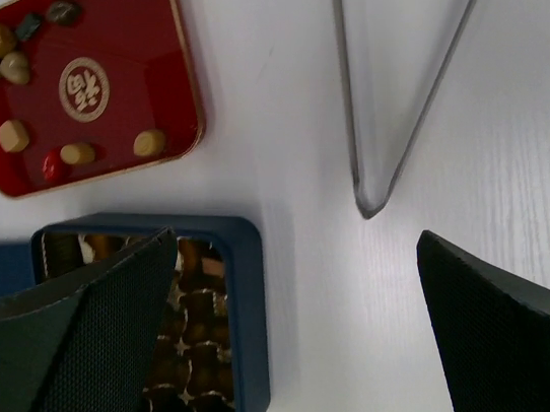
Prompt: Left/right offset of the box near column 210, row 359 with respect to the end effector? Use cm. Leave out the unit. Positive means right.
Response: -7.4

Prompt: How far must the arm move sideways so the gripper is aligned with the red tray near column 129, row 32? Use cm. Leave out the unit. Count right as positive.
Response: -14.5

Prompt: Quick one: depth of the red tray? Use cm. Leave out the unit.
Response: 33.3

